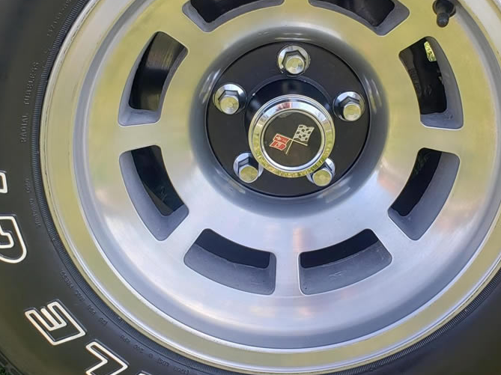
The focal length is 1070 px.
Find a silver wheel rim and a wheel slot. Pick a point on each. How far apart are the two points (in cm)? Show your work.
Silver wheel rim: at (321, 220), depth: about 98.3 cm
Wheel slot: at (152, 191), depth: about 103.0 cm
Offset across the image: about 16.3 cm
Depth offset = 103.0 - 98.3 = 4.7 cm
Distance = sqrt(offset across the image^2 + depth offset^2) = sqrt(16.3^2 + 4.7^2) = 17.0 cm
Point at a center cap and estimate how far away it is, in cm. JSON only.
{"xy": [292, 136], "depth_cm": 94.8}
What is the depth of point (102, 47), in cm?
86.6
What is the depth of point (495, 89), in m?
0.901
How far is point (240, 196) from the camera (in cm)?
98.3
